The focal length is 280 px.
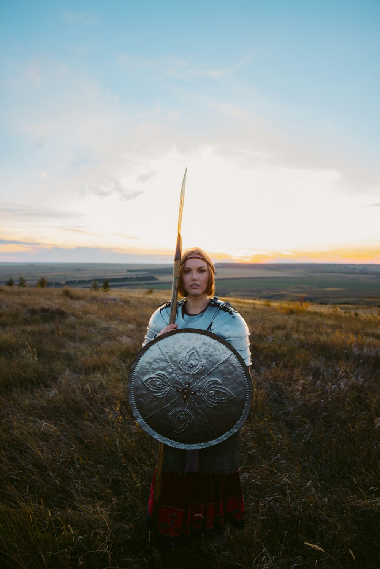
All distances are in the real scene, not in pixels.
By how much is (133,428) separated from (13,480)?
127 cm

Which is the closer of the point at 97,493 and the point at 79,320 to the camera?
the point at 97,493

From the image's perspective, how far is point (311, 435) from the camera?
3457 millimetres

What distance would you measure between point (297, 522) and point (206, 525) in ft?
2.71

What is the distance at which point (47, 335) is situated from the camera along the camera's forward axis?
7.50m

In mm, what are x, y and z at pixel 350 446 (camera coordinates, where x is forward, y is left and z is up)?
(3125, -1815, -1832)

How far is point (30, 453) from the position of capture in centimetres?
304

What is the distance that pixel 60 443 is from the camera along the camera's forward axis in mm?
3137

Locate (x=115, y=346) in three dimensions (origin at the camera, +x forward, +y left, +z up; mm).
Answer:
(6672, 1798, -1486)

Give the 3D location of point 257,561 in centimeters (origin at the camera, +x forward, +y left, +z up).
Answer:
(213, -52, -213)

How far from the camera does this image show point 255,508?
2.52 m

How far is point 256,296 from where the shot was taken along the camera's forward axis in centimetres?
5428

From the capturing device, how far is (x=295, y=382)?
4.72 meters

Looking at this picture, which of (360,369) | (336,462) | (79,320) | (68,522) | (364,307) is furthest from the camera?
(364,307)

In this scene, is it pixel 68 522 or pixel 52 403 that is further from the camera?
pixel 52 403

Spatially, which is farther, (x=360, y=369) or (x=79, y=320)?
(x=79, y=320)

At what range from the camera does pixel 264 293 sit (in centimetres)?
6103

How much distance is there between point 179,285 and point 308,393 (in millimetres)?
3167

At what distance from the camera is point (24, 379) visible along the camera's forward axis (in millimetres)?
4895

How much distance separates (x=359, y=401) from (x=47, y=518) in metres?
4.16

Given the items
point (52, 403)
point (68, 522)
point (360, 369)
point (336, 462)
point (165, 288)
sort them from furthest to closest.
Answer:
1. point (165, 288)
2. point (360, 369)
3. point (52, 403)
4. point (336, 462)
5. point (68, 522)

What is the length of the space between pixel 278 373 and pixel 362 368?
69.4 inches

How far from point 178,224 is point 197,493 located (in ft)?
7.31
